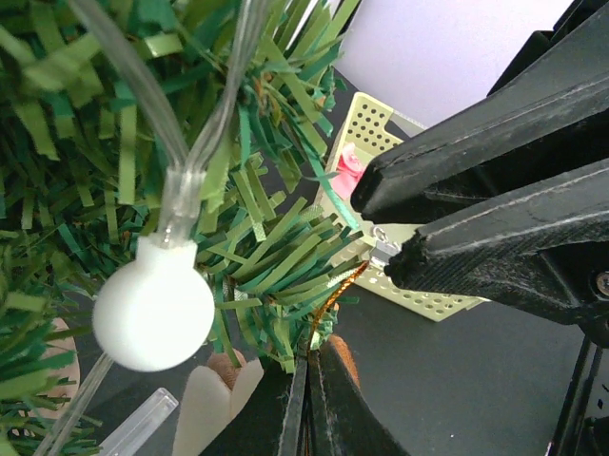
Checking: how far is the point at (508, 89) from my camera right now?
Around 7.8 centimeters.
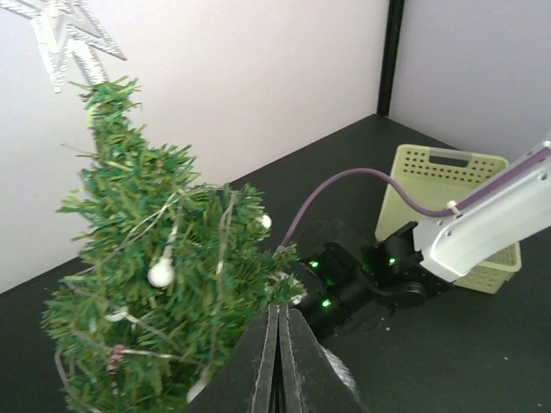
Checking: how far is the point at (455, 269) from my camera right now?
Around 34.7 centimeters.
